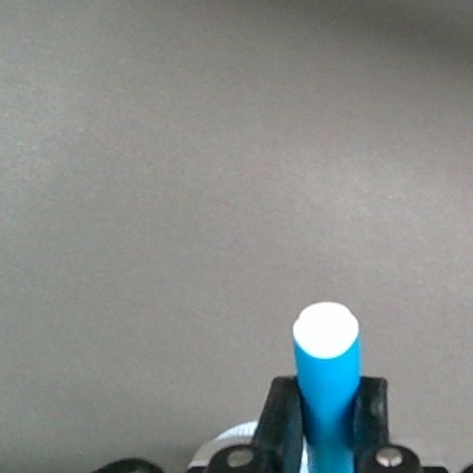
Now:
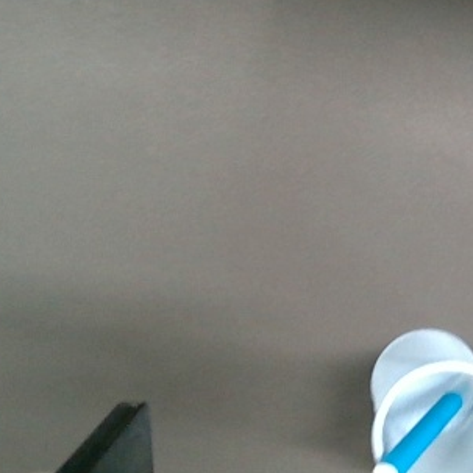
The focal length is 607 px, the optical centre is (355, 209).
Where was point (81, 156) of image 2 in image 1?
out of view
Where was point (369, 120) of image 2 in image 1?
[219, 151]
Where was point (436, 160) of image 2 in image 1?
[298, 205]
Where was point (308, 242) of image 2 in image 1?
[121, 297]
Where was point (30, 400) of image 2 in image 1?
out of view
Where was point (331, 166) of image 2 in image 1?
[165, 201]
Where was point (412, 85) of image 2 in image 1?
[276, 114]
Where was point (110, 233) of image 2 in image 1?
out of view
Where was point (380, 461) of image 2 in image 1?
out of view
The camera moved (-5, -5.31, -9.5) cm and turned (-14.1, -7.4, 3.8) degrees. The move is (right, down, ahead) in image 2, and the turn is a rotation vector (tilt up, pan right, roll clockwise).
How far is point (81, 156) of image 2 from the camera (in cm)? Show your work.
In image 1: out of view, so can't triangulate
Depth ≈ 43.8 cm
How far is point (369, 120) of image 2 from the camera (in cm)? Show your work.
In image 1: (219, 151)
Lens distortion: small
Corrected for the turn = (219, 151) rotated by (14.1, 7.4, -3.8) degrees = (286, 3)
Shift in y = 3 - 120 = -117 px
Pixels from centre = 3 - 209 = -206 px
Depth = (focal length · move down - pixels from centre · move ahead) / shift = (607 · (-5.31) - (-206) · (-9.5)) / (-117) = (-3223.17 - 1957) / (-117) = -5180.17 / (-117) = 44.3 cm
